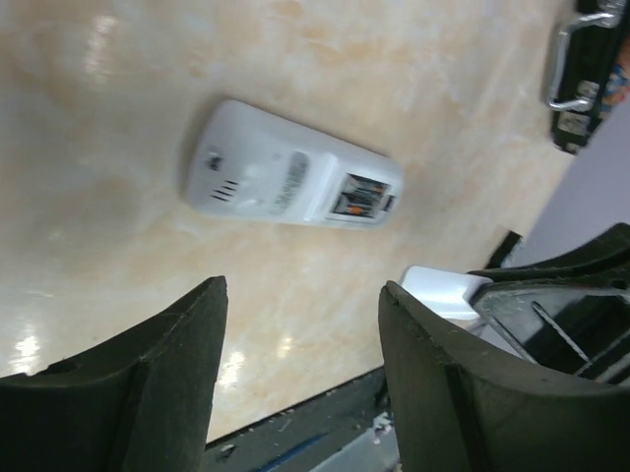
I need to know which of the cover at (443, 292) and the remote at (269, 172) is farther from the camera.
cover
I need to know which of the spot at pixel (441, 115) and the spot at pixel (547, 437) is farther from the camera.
spot at pixel (441, 115)
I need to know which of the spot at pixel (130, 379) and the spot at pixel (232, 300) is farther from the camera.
spot at pixel (232, 300)
